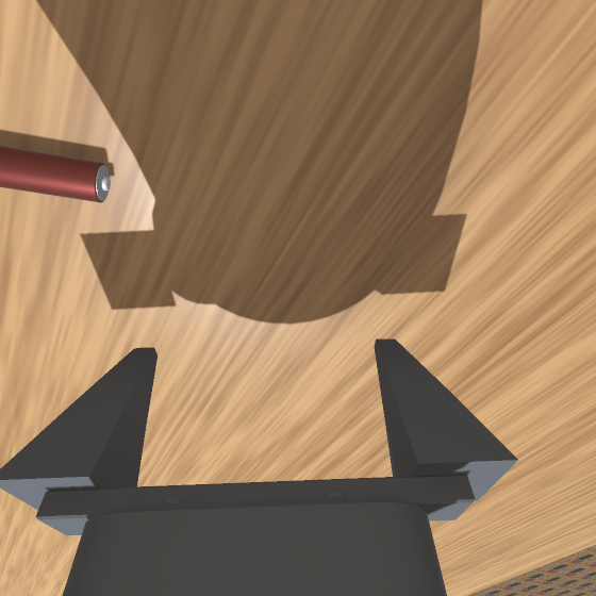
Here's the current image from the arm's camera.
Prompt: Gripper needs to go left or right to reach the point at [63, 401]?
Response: Pretty sure it's left.

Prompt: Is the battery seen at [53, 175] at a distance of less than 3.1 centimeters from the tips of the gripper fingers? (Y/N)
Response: N.

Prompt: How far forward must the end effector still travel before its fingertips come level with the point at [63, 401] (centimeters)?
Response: That'd be 1.3 centimeters.

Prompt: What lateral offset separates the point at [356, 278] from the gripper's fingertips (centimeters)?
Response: It comes to 3.1 centimeters to the right.

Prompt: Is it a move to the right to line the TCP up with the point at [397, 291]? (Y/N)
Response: Y.

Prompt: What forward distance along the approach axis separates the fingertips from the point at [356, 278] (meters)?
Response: About 0.023 meters.

